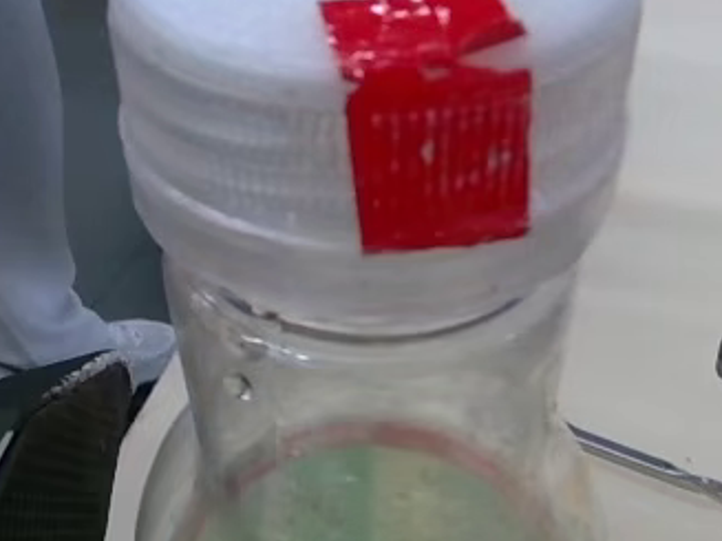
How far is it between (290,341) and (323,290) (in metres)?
0.010

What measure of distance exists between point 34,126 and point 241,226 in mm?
853

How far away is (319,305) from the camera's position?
2.56 inches

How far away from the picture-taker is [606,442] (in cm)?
26.0

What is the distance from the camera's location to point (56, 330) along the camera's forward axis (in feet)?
3.504

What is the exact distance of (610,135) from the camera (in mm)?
68

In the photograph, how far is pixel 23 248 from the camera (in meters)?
0.949

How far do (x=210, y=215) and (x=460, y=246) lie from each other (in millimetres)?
18

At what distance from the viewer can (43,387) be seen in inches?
3.09

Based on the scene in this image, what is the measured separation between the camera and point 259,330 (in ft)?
0.239

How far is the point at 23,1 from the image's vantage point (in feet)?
2.510

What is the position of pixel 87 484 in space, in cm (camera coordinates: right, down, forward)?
(-2.6, 2.0, 8.1)

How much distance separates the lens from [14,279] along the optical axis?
973 mm

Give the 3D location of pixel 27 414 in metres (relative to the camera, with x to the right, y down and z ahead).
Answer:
(-0.029, 0.012, 0.073)

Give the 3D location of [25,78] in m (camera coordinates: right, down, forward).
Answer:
(-0.312, -0.178, 0.803)
